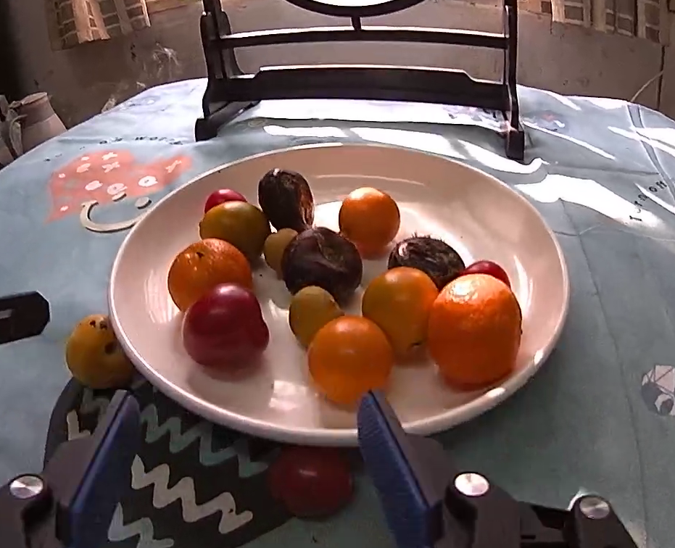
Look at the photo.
point (568, 54) camera range: 35.1 inches.
sensor-to-red fruit near (310, 481) distance: 5.7 inches.
point (405, 23) depth from viewpoint: 37.7 inches.
nearer to lens (the plate near (533, 277) / point (421, 398)): Point (421, 398).
point (112, 470) observed depth: 3.1 inches.
